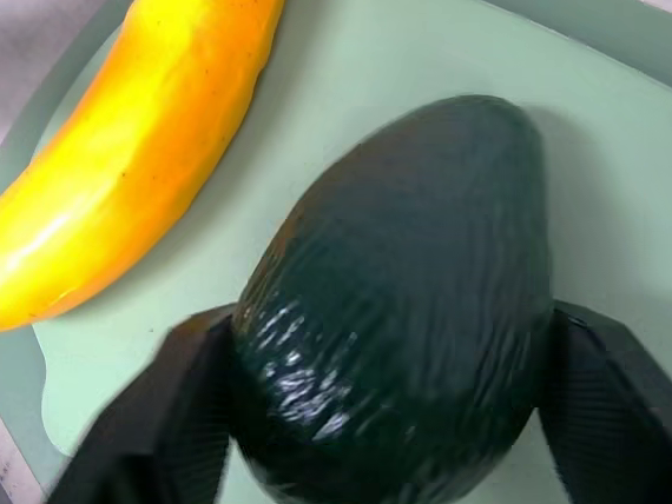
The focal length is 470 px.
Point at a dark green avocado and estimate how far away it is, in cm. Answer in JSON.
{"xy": [393, 316], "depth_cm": 6.6}
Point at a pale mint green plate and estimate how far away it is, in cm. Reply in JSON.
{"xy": [631, 180], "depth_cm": 10.2}
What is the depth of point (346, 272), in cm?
7.0
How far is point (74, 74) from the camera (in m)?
0.184
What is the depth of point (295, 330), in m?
0.069
